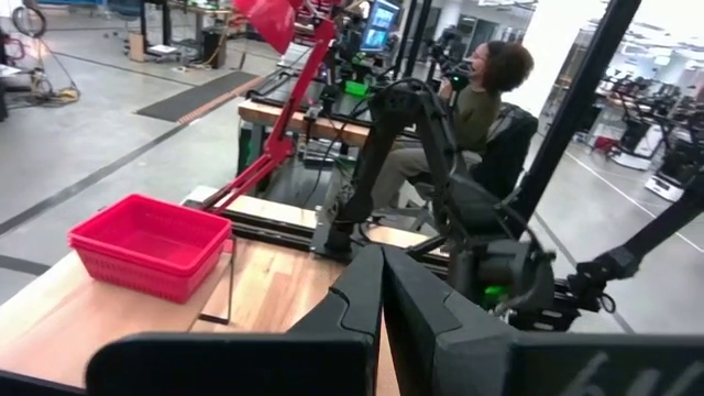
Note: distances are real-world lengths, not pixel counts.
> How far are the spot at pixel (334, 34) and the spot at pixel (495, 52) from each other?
1.49 m
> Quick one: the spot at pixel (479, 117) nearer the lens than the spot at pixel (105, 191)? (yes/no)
yes
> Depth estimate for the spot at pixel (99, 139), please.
2.95 m
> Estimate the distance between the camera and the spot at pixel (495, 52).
1.80 m
